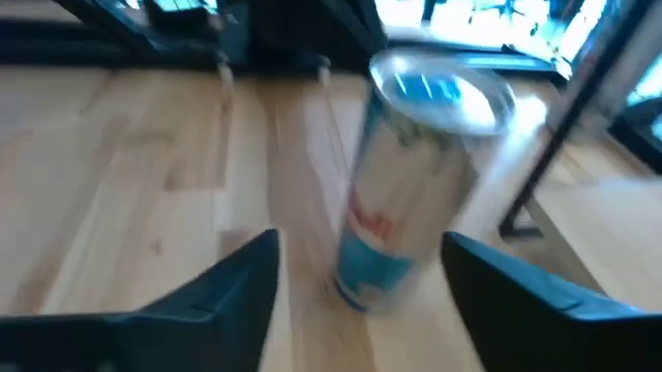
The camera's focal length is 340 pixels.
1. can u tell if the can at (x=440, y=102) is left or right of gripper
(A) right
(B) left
(A) right
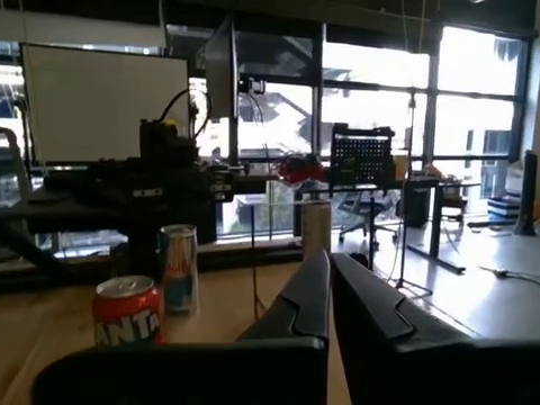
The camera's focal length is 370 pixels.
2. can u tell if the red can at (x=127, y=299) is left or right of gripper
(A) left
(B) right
(A) left
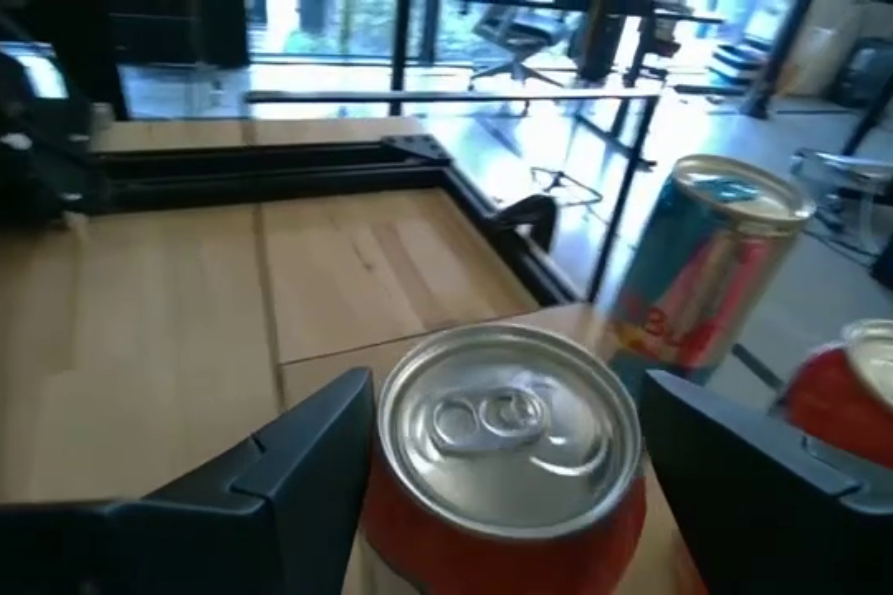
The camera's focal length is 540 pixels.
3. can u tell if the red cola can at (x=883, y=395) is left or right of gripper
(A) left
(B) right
(B) right
